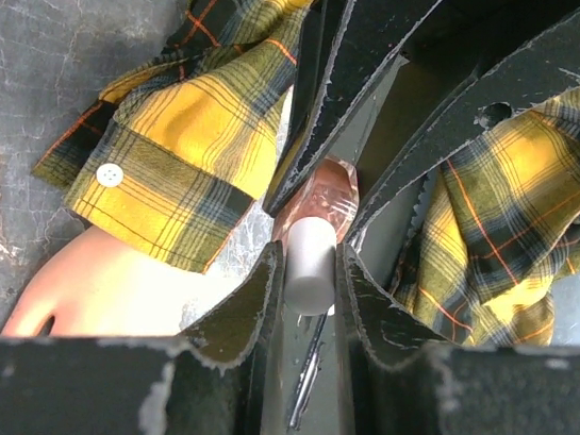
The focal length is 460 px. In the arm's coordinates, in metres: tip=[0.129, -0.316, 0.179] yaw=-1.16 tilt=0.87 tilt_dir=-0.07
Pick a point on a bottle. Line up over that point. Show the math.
Bottle: at (312, 223)
Going straight down, the gripper lands at: (208, 199)
Gap right in the image ≈ 0.000 m
Gap up in the image ≈ 0.009 m (measured parallel to the ground, though from here the point appears below the landing spot)
Image right, in the arm's axes = (cos(yaw), sin(yaw)) = (cos(-1.16), sin(-1.16)) = (0.399, -0.917)
Image up, in the arm's axes = (-sin(yaw), cos(yaw)) = (0.917, 0.399)
Move = gap right · image right + gap up · image up = 0.000 · (0.399, -0.917) + 0.009 · (0.917, 0.399) = (0.008, 0.004) m
New position = tip + move = (0.129, -0.316) + (0.008, 0.004) = (0.137, -0.312) m
Distance to move = √(0.008² + 0.004²) = 0.009 m
Lined up to begin with (within 0.02 m)? 0.009 < 0.02, so yes
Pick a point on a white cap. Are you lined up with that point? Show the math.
White cap: at (309, 293)
Going straight down, the gripper lands at: (208, 199)
Gap right in the image ≈ -0.009 m (measured parallel to the ground, though from here the point appears right of the landing spot)
Gap up in the image ≈ -0.008 m
Image right, in the arm's axes = (cos(yaw), sin(yaw)) = (cos(-1.16), sin(-1.16)) = (0.399, -0.917)
Image up, in the arm's axes = (-sin(yaw), cos(yaw)) = (0.917, 0.399)
Move = gap right · image right + gap up · image up = -0.009 · (0.399, -0.917) + (-0.008) · (0.917, 0.399) = (-0.011, 0.005) m
New position = tip + move = (0.129, -0.316) + (-0.011, 0.005) = (0.118, -0.311) m
Distance to move = √((-0.011)² + 0.005²) = 0.012 m
Lined up (within 0.02 m)? 0.012 < 0.02, so yes
